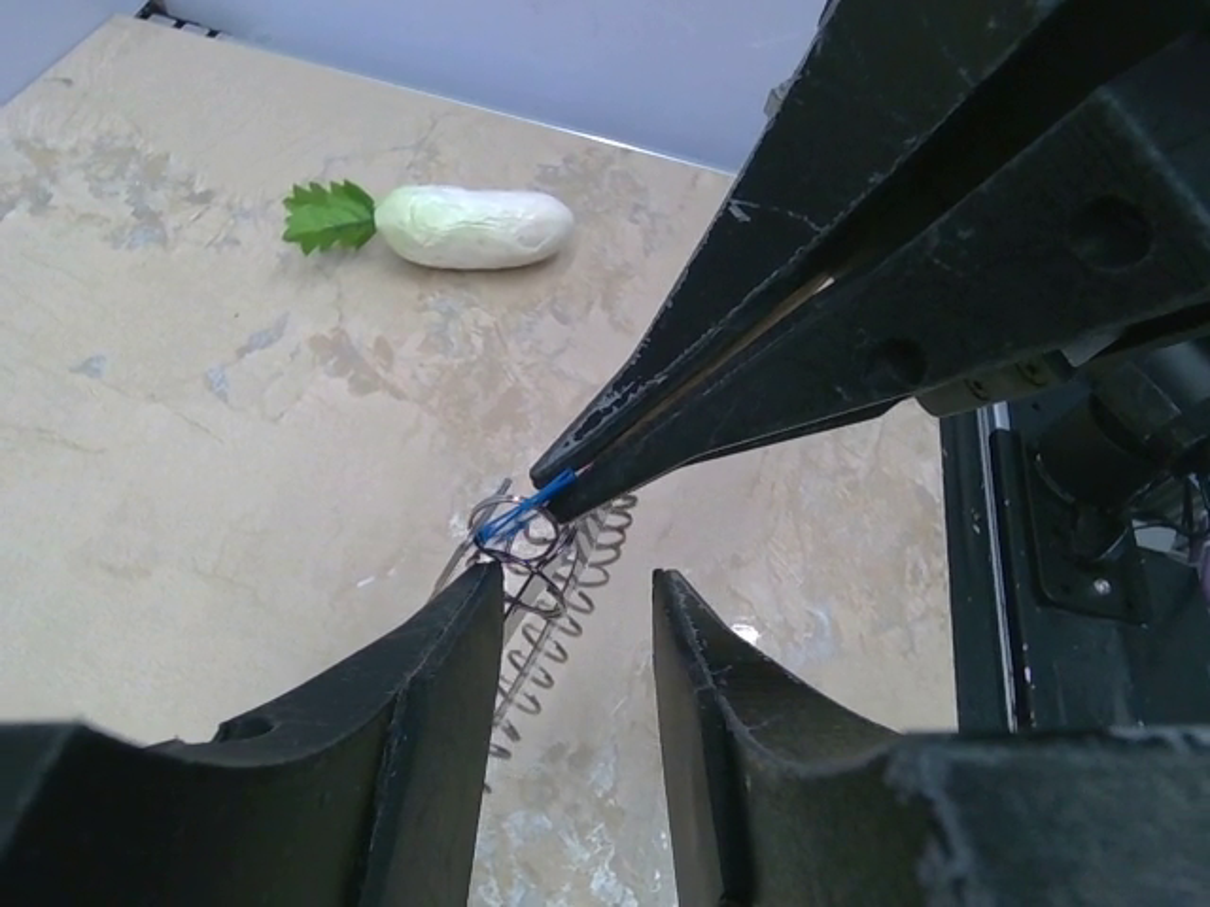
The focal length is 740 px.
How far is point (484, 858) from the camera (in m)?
0.32
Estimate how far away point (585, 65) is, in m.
0.62
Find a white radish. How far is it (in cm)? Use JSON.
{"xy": [456, 227], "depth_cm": 47.1}
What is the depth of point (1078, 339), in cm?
8.3
